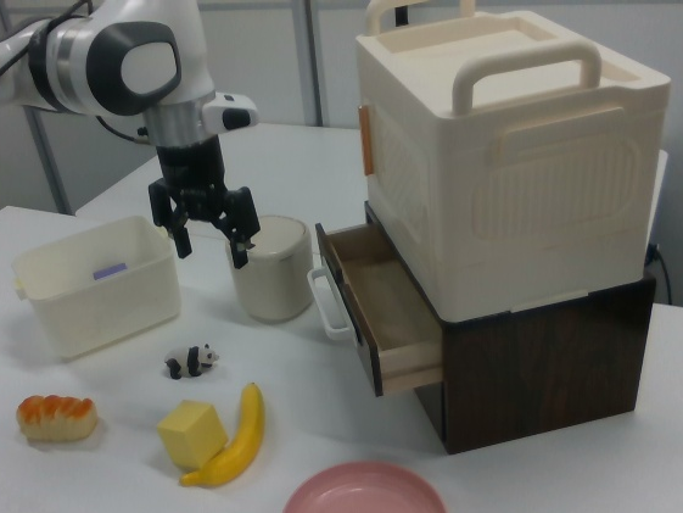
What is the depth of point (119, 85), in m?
0.720
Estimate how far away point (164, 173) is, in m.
0.871
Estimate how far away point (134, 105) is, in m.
0.744
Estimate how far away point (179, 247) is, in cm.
96.1
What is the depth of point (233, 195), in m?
0.862
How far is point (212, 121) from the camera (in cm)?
83.1
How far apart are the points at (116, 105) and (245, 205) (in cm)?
20.3
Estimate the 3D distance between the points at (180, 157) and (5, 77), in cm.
20.0
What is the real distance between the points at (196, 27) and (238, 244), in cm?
25.5
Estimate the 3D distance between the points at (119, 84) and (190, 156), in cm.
14.4
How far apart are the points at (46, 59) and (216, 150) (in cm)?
21.1
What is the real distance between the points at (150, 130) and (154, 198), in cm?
11.7
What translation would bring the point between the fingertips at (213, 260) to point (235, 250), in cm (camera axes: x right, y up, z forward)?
3.2, 1.0, -4.5
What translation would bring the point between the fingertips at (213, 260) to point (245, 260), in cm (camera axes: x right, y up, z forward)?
4.3, -0.2, -3.6
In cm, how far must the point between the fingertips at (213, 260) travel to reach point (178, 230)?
5.9
